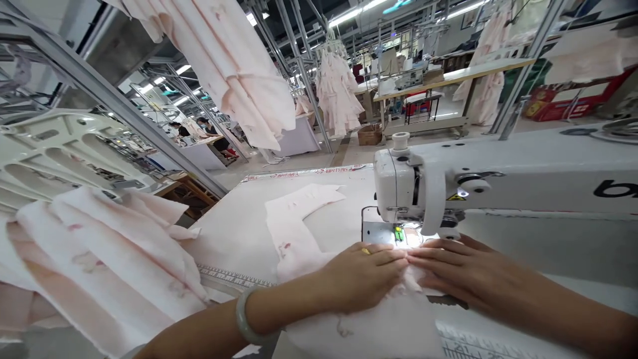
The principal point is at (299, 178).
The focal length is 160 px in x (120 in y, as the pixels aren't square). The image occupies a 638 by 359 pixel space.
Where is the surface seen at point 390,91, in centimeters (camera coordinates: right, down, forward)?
(94.9, -120.3, 161.7)

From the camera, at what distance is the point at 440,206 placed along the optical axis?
123mm

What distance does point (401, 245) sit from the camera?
0.890 ft

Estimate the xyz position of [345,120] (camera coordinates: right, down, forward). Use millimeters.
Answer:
(609, -1025, 2087)

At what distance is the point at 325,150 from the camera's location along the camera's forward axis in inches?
101.37

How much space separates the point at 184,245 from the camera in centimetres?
45.8

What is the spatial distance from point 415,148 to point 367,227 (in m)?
0.234

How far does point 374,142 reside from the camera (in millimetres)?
2293

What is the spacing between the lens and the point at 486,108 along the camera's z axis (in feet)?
6.178

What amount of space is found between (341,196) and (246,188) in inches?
16.05

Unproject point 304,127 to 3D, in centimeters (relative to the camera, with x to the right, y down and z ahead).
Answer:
(7.5, -97.8, 225.7)

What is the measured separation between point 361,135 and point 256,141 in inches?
76.75

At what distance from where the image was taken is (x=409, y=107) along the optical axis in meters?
2.561

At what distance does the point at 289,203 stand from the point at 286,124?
1.143ft

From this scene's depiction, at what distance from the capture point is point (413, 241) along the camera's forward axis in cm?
27.3

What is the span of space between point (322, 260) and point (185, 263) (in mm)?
258

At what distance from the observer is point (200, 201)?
5.923 ft
